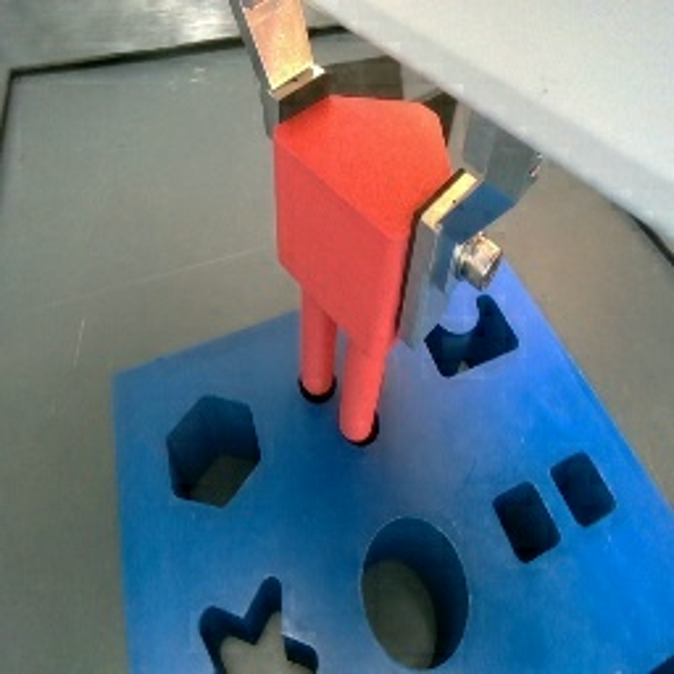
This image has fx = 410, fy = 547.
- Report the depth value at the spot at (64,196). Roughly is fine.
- ~34 centimetres
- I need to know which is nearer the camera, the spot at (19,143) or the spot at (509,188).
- the spot at (509,188)
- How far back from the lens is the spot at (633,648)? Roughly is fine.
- ~16 centimetres
